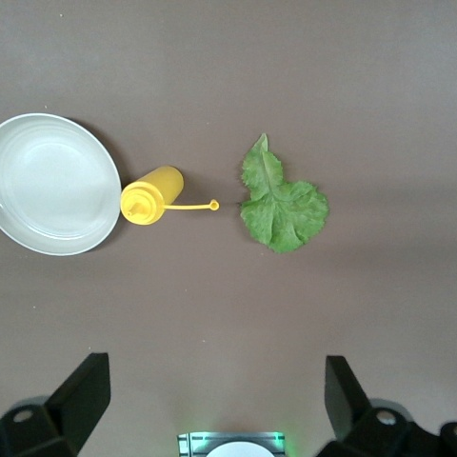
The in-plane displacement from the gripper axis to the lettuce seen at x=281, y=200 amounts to 2.6 in right and 2.3 in up.
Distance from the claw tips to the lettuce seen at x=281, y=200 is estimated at 14.7 in.
